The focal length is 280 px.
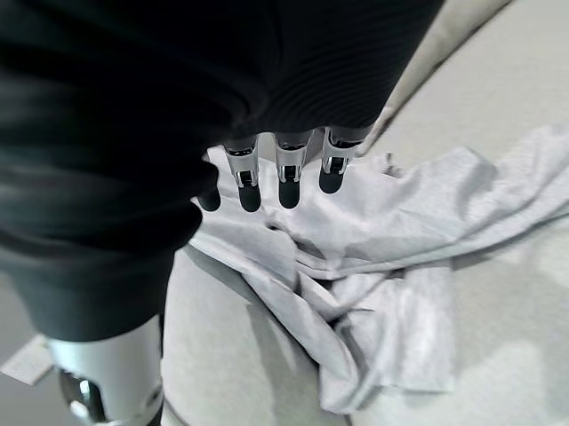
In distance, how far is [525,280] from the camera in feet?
0.705

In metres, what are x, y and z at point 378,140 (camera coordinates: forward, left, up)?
(0.446, -0.170, 0.136)

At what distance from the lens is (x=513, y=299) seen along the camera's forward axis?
212mm

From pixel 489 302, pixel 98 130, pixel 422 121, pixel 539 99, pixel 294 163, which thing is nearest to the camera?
pixel 98 130

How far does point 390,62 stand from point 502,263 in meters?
0.236

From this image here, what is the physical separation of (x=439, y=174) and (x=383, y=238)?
0.247ft

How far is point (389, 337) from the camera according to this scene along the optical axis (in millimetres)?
231

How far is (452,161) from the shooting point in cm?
25.3

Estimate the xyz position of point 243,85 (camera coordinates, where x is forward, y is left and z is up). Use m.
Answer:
(0.063, 0.006, 0.031)

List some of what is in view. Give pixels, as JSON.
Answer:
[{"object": "pale grey garment", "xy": [381, 258]}]

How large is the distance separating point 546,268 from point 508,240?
0.033 meters

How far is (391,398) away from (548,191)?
0.205 m

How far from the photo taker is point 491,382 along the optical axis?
20.1 cm

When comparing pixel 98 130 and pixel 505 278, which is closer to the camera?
pixel 98 130

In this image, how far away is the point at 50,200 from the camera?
0.168 ft

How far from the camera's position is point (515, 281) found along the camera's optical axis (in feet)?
0.714

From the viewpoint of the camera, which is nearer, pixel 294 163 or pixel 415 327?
pixel 294 163

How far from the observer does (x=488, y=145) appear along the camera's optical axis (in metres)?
0.294
